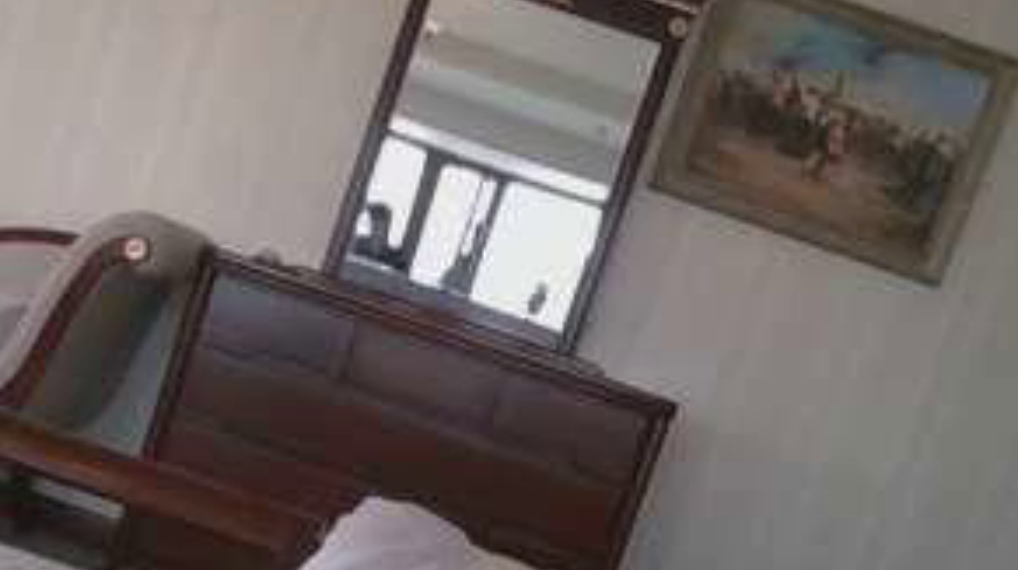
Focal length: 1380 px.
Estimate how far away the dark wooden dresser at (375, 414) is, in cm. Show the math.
Physical size ≈ 111.3 cm
Edges: (177, 346), (637, 505)
Size in pixels = √((637 − 177)² + (505 − 346)²) = 487 px
Distance from the camera = focal length × physical size / size in pixels = 1380 × 111.3 / 487 = 315.4 cm
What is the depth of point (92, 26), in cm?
357.0
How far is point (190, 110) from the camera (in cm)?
358.4
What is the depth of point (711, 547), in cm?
364.8
